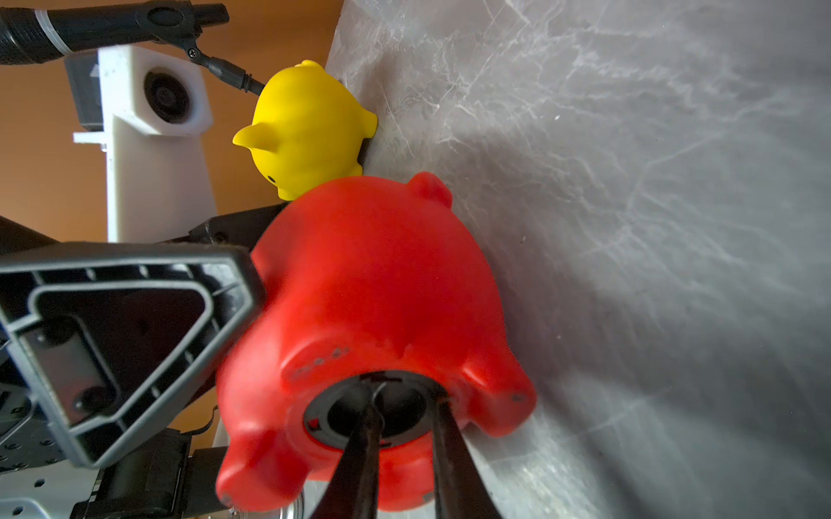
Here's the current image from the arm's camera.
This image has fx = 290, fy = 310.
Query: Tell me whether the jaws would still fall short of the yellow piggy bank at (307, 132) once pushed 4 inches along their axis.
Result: yes
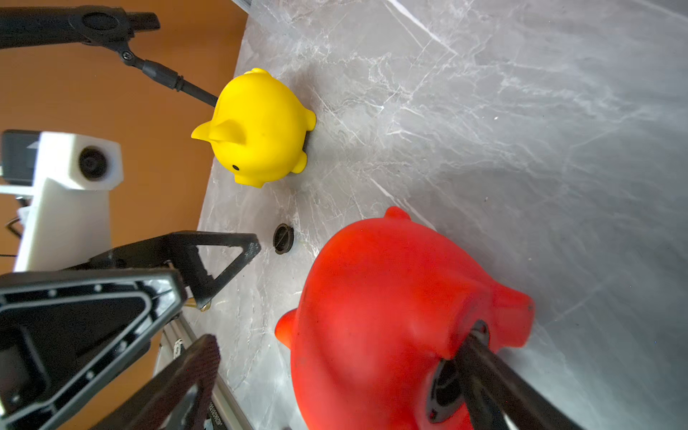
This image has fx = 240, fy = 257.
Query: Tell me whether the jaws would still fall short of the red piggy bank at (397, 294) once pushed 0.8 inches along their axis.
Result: no
